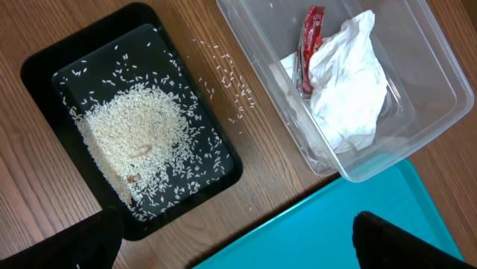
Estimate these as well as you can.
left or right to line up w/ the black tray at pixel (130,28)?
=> Horizontally, the black tray at pixel (130,28) is offset from the gripper to the left.
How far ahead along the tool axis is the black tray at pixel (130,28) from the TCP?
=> Looking down the gripper's axis, the fingertips are behind the black tray at pixel (130,28) by 301 mm.
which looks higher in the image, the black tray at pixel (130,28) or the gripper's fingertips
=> The black tray at pixel (130,28) is higher in the image.
